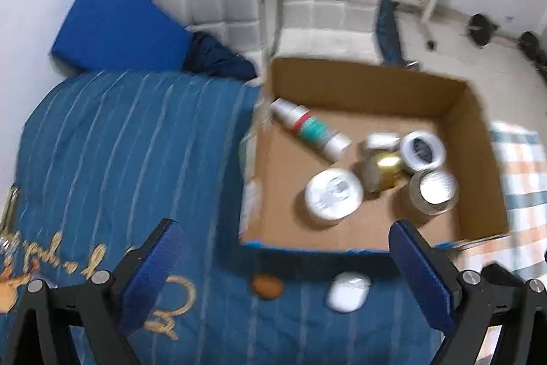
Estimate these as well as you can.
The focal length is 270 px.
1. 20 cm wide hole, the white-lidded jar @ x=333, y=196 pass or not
Yep
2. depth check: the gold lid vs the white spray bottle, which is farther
The white spray bottle
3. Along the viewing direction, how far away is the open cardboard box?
Approx. 37.2 cm
